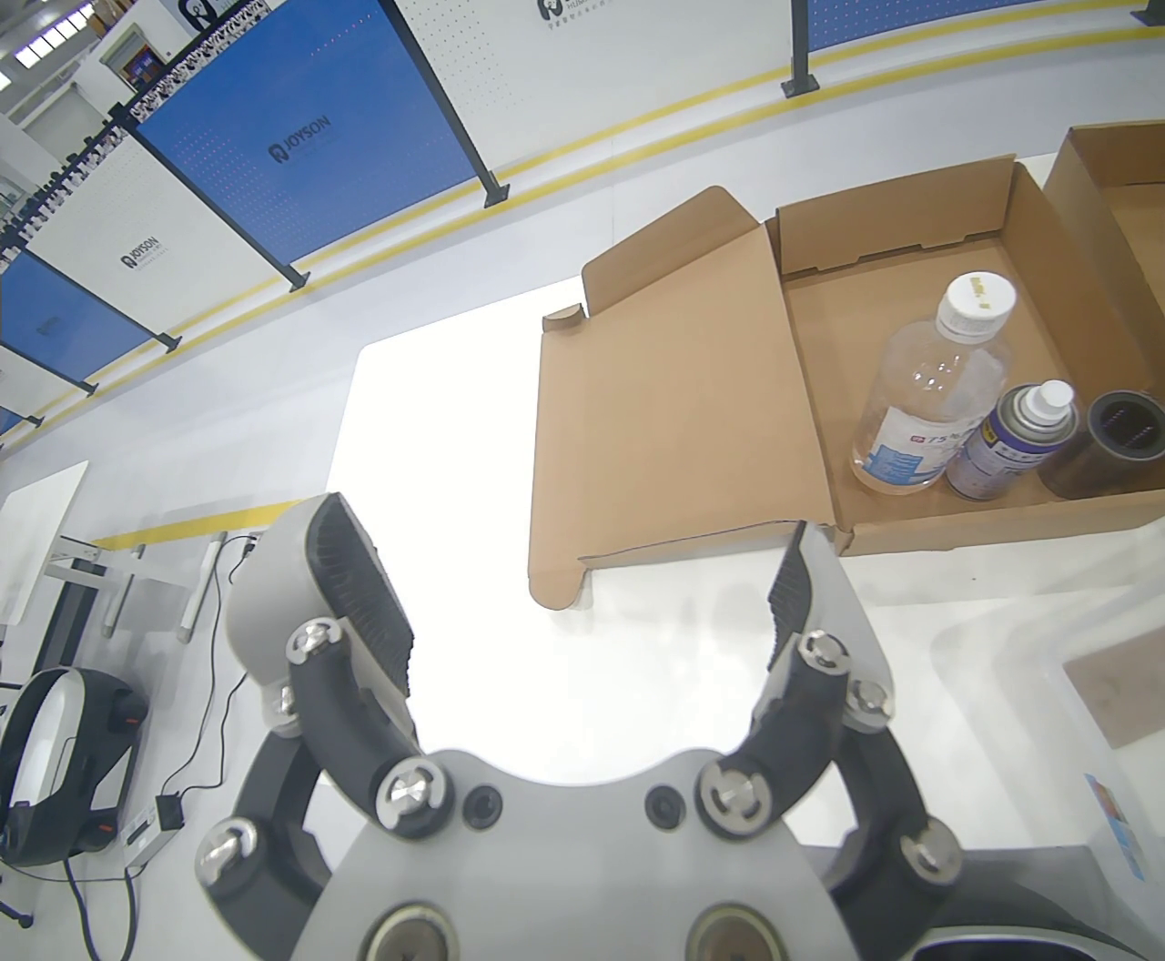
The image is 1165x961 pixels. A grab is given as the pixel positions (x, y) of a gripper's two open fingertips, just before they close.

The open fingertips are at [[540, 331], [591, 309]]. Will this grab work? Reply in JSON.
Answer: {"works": false, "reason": "blocked"}

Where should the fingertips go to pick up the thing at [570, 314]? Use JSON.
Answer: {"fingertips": [[561, 339], [568, 301]]}

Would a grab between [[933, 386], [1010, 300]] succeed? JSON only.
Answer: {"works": true}

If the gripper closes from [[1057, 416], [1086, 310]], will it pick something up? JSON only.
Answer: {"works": false, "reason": "misses"}

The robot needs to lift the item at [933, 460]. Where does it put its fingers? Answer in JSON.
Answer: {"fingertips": [[884, 321], [1039, 363]]}

